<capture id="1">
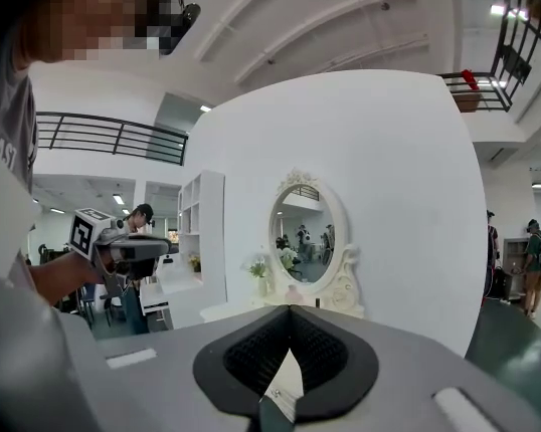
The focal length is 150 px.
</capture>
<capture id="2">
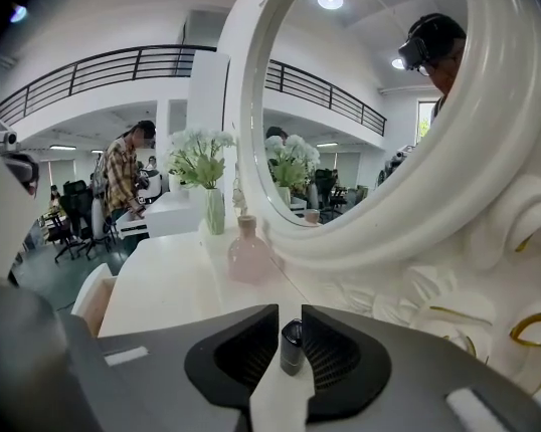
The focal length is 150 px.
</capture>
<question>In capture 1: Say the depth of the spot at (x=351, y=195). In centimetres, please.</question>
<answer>66.7 cm</answer>
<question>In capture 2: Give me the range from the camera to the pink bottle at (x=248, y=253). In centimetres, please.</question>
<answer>25.5 cm</answer>
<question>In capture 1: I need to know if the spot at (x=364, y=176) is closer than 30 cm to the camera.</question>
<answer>nope</answer>
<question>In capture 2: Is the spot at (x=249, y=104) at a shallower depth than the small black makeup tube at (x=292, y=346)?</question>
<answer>nope</answer>
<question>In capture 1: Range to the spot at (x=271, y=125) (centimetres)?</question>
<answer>116.0 cm</answer>
